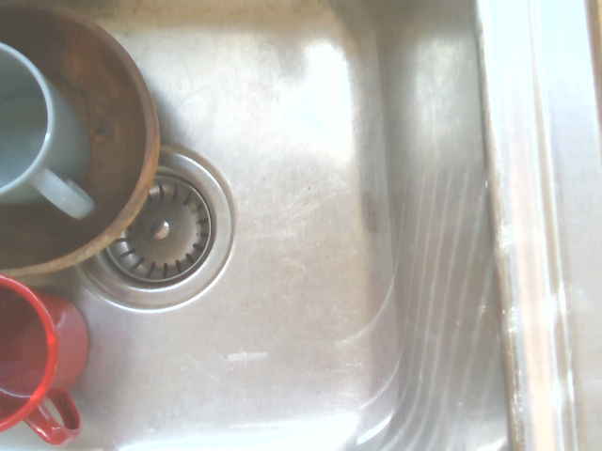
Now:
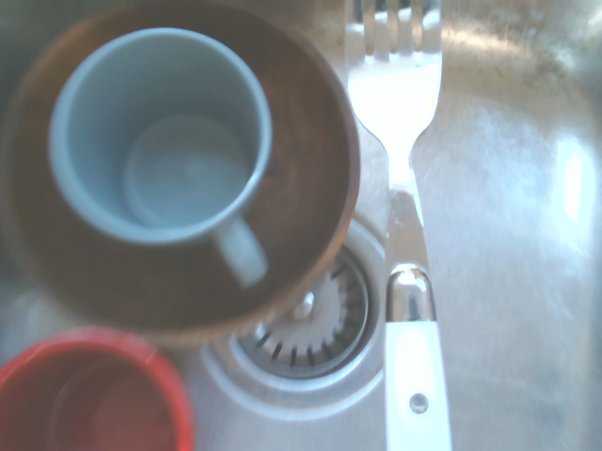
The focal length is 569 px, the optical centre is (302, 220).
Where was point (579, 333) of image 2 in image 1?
[352, 185]
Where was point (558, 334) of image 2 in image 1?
[337, 189]
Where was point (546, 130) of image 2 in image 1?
[305, 37]
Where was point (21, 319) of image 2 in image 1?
out of view
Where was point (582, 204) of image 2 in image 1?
[340, 89]
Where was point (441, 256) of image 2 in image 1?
[243, 152]
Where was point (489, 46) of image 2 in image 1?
out of view
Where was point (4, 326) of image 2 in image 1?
out of view
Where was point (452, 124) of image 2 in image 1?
[233, 48]
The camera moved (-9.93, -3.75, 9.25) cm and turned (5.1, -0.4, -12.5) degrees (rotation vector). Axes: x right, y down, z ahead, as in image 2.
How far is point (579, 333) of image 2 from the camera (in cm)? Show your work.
Same point in image 1: (352, 185)
Lens distortion: small
Corrected for the turn = (352, 185) rotated by (-5.1, 0.4, 12.5) degrees = (357, 247)
Disparity in x = 357 - 579 = -222 px
Pixels from centre = 357 - 302 = 55 px
Depth = (focal length * move right - pixels from centre * move ahead) / disparity = (569 * (-9.93) - 55 * 9.25) / (-222) = (-5650.17 - 508.75) / (-222) = -6158.92 / (-222) = 27.7 cm
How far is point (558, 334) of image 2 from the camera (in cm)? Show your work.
Same point in image 1: (337, 189)
Lens distortion: small
Corrected for the turn = (337, 189) rotated by (-5.1, 0.4, 12.5) degrees = (341, 248)
Disparity in x = 341 - 558 = -217 px
Pixels from centre = 341 - 302 = 39 px
Depth = (focal length * move right - pixels from centre * move ahead) / disparity = (569 * (-9.93) - 39 * 9.25) / (-217) = (-5650.17 - 360.75) / (-217) = -6010.92 / (-217) = 27.7 cm
